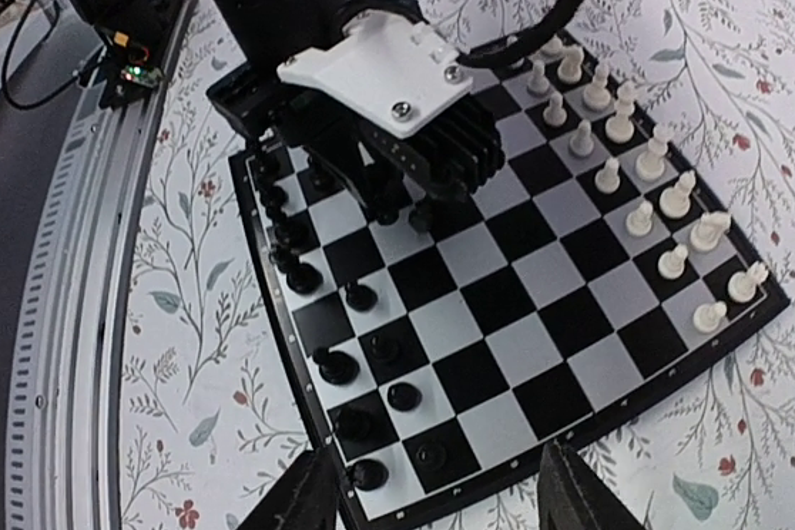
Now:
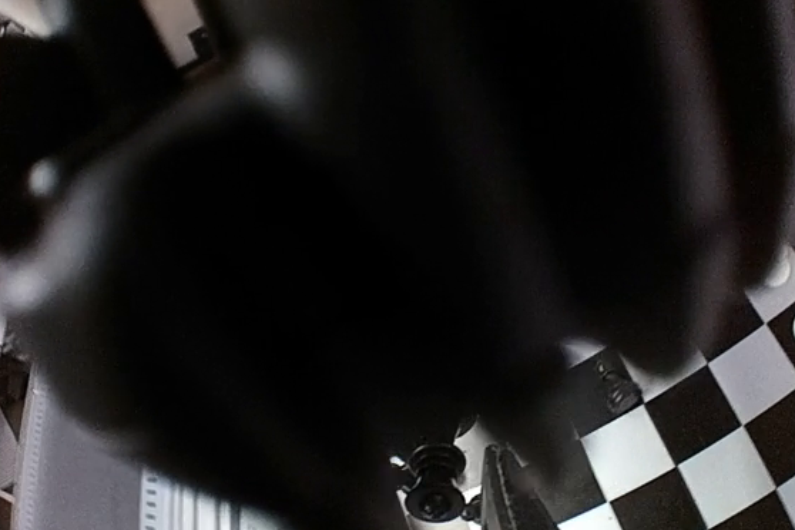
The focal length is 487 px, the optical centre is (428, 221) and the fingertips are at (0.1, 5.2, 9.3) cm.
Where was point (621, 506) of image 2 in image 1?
[467, 290]
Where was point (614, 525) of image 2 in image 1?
[464, 305]
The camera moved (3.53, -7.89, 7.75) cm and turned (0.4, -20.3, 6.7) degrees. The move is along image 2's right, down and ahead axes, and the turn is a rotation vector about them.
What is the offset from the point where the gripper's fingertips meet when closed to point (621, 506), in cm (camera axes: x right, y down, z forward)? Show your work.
Same point in image 1: (467, 290)
Lens distortion: too large to triangulate
Depth ~ 16.8 cm
Right of the camera ~ 8.1 cm
Down from the camera ~ 11.9 cm
Offset = (right, down, depth) - fingertips = (8.1, 11.9, 16.8) - (0.1, 5.2, 9.3) = (8.0, 6.7, 7.5) cm
Would closing now pinch that exact spot? no
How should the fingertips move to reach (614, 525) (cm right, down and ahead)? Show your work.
Same point in image 1: (464, 305)
Lens distortion: too large to triangulate
Depth ~ 16.6 cm
Right of the camera ~ 7.8 cm
Down from the camera ~ 12.7 cm
Offset = (right, down, depth) - fingertips = (7.8, 12.7, 16.6) - (0.1, 5.2, 9.3) = (7.7, 7.5, 7.3) cm
Would closing now pinch that exact spot? no
